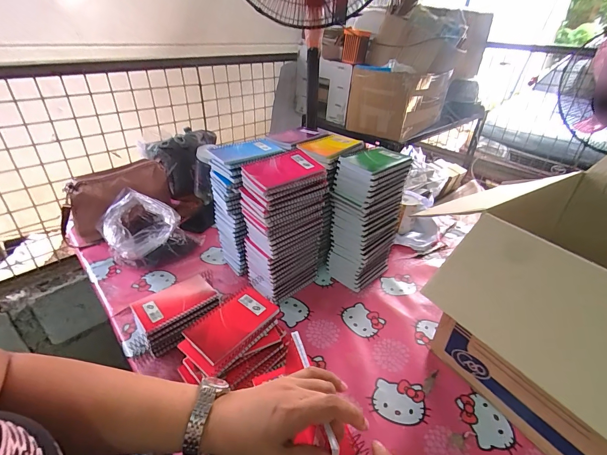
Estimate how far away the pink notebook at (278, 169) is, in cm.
58.0
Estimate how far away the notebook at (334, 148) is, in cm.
69.0
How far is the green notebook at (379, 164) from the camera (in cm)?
63.7
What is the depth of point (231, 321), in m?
0.505
